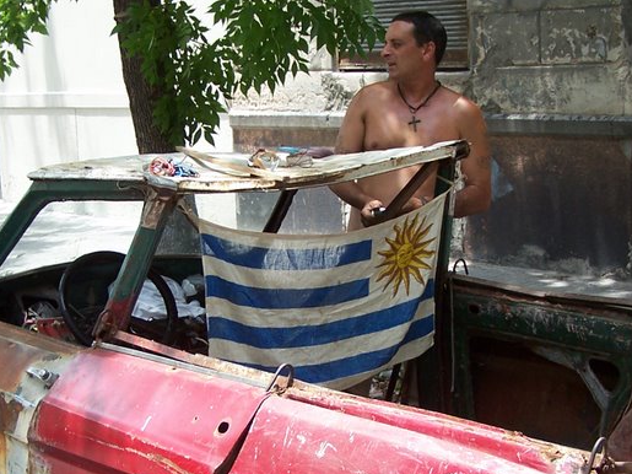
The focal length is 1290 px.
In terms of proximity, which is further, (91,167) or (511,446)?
(91,167)

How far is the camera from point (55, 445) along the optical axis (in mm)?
3456

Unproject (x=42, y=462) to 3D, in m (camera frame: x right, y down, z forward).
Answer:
(-0.75, 0.62, 3.52)

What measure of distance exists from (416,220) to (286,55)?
2.83 meters

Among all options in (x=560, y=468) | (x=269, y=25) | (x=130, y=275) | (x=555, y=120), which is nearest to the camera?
(x=560, y=468)

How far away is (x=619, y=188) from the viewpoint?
853 cm

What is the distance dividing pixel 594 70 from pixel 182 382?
5885 mm

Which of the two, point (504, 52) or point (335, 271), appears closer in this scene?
point (335, 271)

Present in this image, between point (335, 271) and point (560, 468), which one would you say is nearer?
point (560, 468)

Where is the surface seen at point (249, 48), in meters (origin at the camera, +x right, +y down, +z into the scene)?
(-0.33, -0.94, 6.49)

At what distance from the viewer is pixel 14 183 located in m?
14.5

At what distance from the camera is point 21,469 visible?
11.9ft

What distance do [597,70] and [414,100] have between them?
3653 millimetres

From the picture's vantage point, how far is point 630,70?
836 centimetres

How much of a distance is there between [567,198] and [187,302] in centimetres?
494

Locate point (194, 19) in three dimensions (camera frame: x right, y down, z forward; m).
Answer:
(-0.64, -1.14, 6.83)

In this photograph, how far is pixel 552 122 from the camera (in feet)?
28.7

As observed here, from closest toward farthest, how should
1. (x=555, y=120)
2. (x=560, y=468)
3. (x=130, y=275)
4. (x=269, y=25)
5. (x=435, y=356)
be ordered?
(x=560, y=468)
(x=130, y=275)
(x=435, y=356)
(x=269, y=25)
(x=555, y=120)

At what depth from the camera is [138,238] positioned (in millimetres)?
3568

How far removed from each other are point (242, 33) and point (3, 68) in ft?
4.96

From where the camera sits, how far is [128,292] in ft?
11.7

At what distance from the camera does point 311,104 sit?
10.4 metres

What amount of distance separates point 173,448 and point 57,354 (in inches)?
28.2
